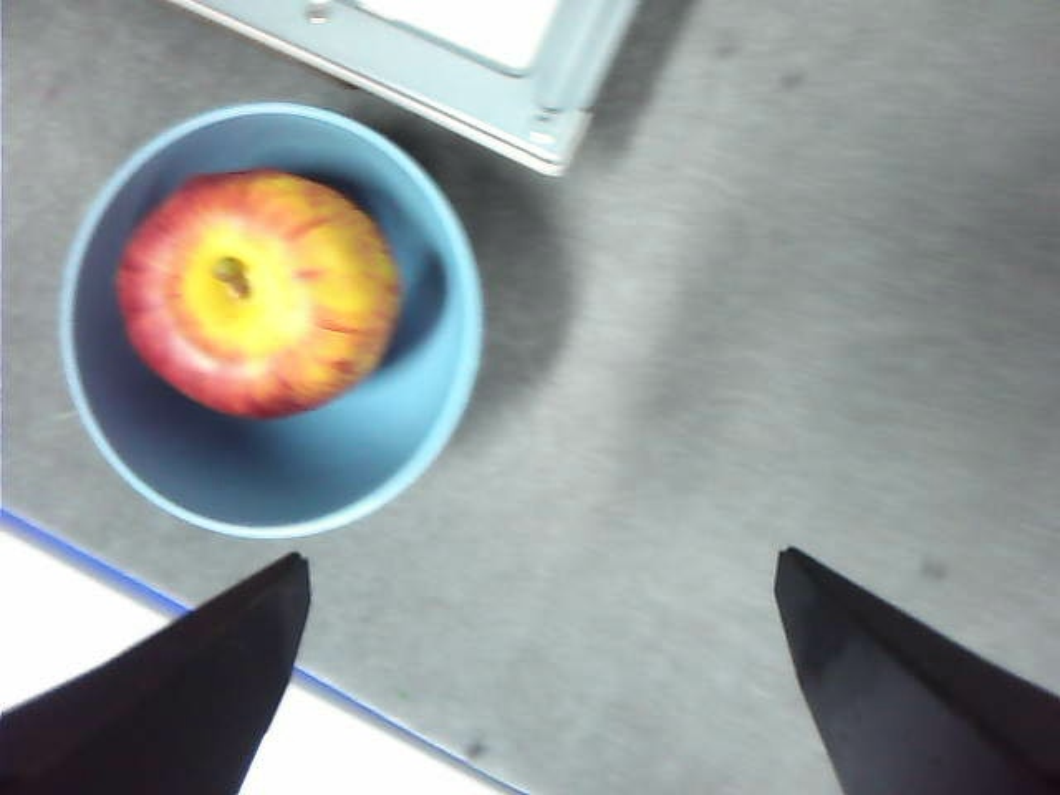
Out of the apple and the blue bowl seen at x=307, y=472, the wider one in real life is the blue bowl.
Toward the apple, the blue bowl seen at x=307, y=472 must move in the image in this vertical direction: up.
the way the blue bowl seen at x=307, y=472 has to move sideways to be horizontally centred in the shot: right.
